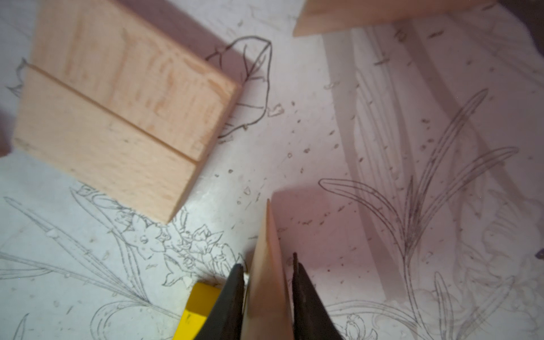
- The spot at [468, 64] to the spot at [470, 11], how far? Report lengths in mm. Digits only.
= 17
- What's the camera's distance to the spot at [470, 11]? Report lengths in mm. Digits only.
= 67
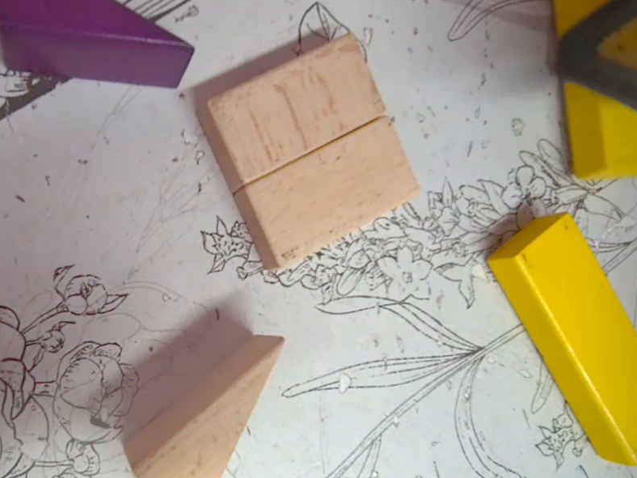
- The spot at [405, 149] to the spot at [437, 183], how far? Report lengths in mm. Digits only.
= 18
- What's the camera's distance to the spot at [3, 326]? Report lengths in mm. Digits only.
= 158
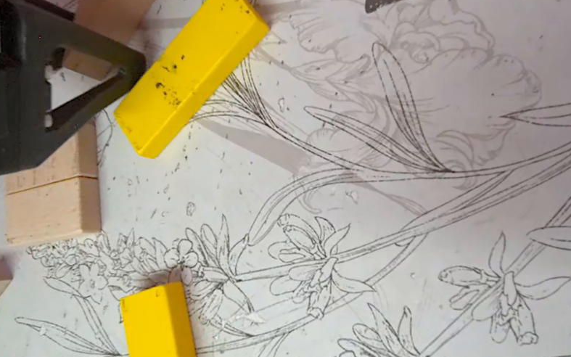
- The spot at [374, 101] to the spot at [552, 247], how far? Report lengths in mm. Digits only.
= 91
- What's the camera's distance to the spot at [552, 247]? Report lengths in mm. Digits only.
= 186
